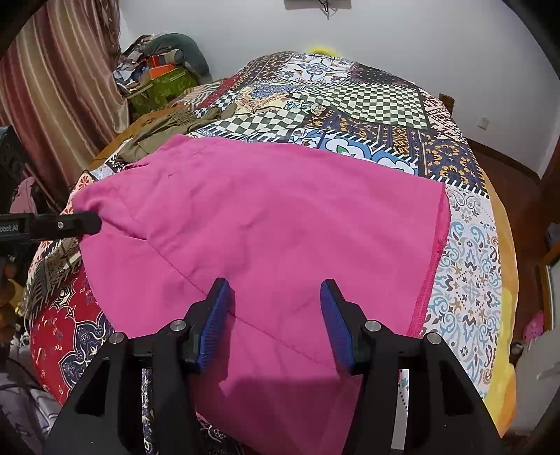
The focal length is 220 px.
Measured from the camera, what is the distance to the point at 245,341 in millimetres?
99

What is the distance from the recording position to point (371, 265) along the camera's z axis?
0.390 feet

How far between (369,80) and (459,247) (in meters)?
0.490

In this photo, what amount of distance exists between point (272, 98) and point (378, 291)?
383 millimetres

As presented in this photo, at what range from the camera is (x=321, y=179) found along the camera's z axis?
0.168m

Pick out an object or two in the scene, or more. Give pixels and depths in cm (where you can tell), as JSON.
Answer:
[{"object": "bed", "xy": [465, 245]}, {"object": "pink pants", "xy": [266, 216], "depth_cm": 14.5}]

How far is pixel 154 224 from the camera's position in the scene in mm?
141

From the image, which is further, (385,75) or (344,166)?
(385,75)

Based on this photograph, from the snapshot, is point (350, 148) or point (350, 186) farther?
point (350, 148)

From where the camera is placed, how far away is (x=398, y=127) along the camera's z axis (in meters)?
0.293

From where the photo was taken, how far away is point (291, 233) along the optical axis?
0.137 m

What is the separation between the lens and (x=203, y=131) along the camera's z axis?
295mm

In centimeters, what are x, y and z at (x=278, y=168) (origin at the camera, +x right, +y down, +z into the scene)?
(0.4, -5.4, 17.8)

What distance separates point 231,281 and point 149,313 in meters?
0.052

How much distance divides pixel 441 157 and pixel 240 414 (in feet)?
1.103

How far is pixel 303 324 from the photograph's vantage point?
10.3 centimetres

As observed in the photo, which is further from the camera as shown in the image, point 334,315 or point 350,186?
point 350,186

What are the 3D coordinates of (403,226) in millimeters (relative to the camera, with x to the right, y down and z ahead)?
(91, -4, 133)
